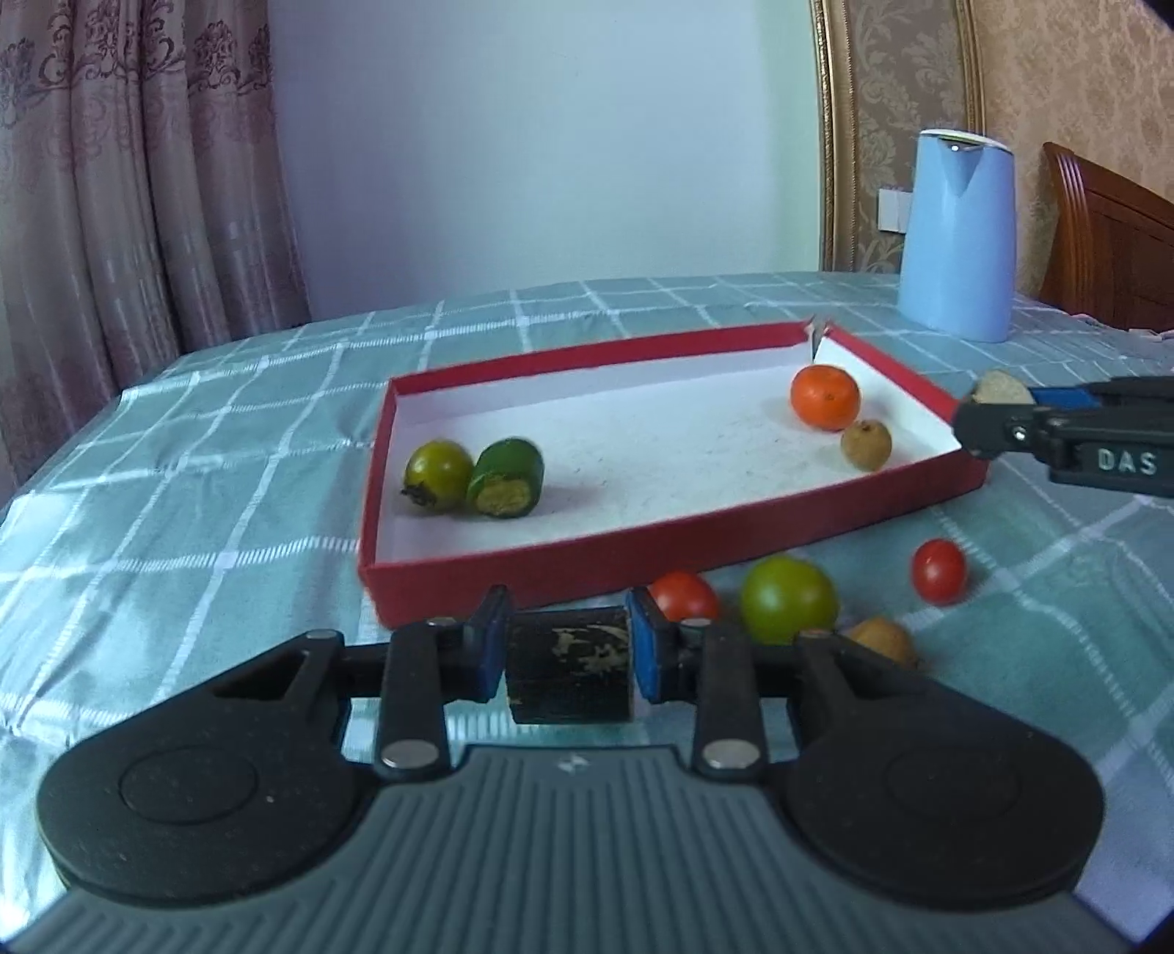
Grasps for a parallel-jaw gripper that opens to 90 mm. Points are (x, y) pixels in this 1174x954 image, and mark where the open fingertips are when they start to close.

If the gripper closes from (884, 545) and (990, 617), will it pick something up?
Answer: Yes

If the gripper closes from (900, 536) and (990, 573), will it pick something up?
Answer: No

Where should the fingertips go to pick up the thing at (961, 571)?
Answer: [[886, 561], [980, 605]]

